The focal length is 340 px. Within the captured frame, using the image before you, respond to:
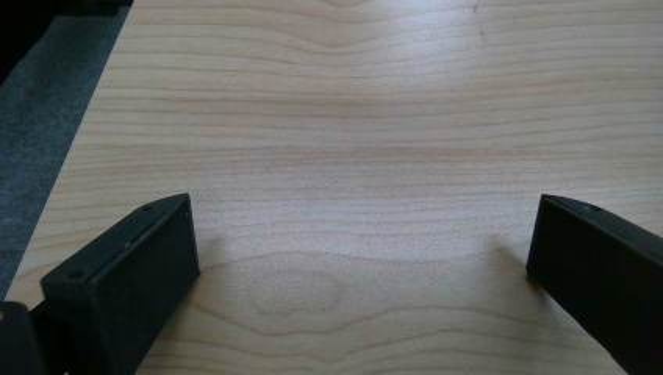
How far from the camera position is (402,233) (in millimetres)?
100

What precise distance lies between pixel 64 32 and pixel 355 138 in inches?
54.43

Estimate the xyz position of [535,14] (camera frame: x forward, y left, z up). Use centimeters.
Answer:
(14.3, -8.6, 7.3)

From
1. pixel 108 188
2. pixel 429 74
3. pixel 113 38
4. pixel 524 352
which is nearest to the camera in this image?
pixel 524 352

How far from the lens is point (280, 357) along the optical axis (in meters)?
0.085

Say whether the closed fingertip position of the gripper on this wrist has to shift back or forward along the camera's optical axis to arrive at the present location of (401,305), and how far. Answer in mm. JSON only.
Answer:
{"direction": "back", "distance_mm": 23}

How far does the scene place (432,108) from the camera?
0.394ft

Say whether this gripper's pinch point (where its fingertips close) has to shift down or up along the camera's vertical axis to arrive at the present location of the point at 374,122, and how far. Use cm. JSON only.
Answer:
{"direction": "up", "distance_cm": 3.0}

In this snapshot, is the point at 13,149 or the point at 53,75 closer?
the point at 13,149

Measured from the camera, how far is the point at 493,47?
13.4cm

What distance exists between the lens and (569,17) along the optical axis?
0.466 feet

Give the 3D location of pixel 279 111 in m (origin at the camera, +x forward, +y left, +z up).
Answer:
(0.120, 0.019, 0.027)

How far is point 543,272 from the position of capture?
0.273ft

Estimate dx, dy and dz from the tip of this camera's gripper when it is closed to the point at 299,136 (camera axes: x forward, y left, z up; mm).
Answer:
(2, 20, 25)

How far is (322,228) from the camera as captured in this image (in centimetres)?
10.0

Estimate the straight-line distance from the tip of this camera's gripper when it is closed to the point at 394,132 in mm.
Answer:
29

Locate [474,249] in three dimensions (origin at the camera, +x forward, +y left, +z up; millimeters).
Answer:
(98, -41, -18)

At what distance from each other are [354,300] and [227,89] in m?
0.087

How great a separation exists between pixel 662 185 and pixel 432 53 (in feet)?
0.285

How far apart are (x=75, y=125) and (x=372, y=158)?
1075mm

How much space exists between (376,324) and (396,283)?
12 mm

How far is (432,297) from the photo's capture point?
9.2 centimetres

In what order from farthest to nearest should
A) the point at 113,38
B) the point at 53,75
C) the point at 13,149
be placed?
the point at 113,38
the point at 53,75
the point at 13,149

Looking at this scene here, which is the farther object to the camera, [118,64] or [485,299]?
[118,64]

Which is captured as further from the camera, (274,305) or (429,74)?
(429,74)

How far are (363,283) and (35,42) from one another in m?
1.434

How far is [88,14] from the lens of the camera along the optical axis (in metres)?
1.113
